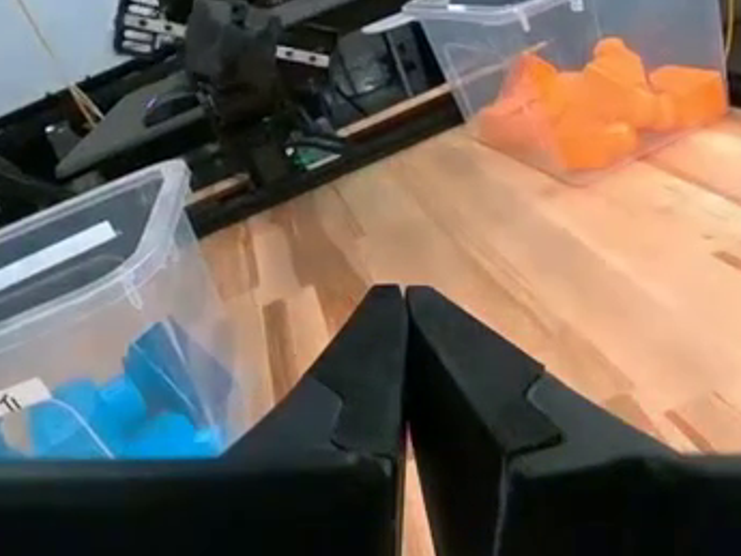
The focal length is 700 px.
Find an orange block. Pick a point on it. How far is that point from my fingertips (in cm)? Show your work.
Where the fingertips would meet: at (411, 312), depth ≈ 10.9 cm
Orange block: at (690, 84), depth ≈ 53.1 cm
Forward = object depth - fingertip depth = 53.1 - 10.9 = 42.2 cm
Right of the fingertips ≈ 25.4 cm
Down from the fingertips ≈ -10.2 cm
Total distance = √(forward² + right² + down²) = √(42.2² + 25.4² + (-10.2)²) = 50.3 cm
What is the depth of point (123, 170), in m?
1.160
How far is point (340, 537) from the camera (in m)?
0.036
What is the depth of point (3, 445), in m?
0.312
